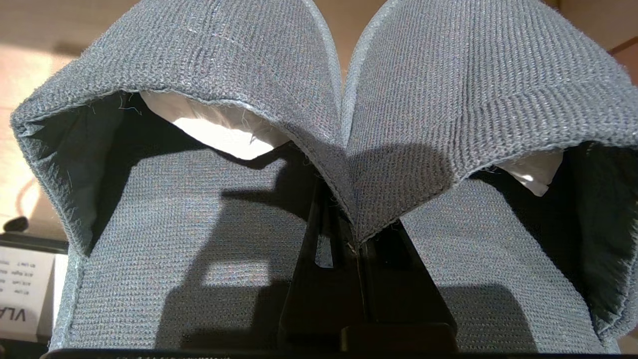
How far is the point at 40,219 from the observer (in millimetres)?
584

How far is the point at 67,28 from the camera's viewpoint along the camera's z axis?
2.033 feet

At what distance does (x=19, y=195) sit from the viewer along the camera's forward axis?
23.07 inches

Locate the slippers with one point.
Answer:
(319, 149)

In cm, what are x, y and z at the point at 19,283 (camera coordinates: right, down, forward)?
(-32.7, 11.3, 34.6)

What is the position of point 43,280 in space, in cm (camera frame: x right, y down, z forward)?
(-30.3, 11.0, 34.8)

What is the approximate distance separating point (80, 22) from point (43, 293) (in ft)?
1.765

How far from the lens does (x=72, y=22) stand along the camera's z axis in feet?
2.039

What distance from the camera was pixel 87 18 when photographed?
624mm

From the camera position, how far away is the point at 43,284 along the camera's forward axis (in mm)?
348

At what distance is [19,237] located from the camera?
14.52 inches

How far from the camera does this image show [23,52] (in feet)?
2.003
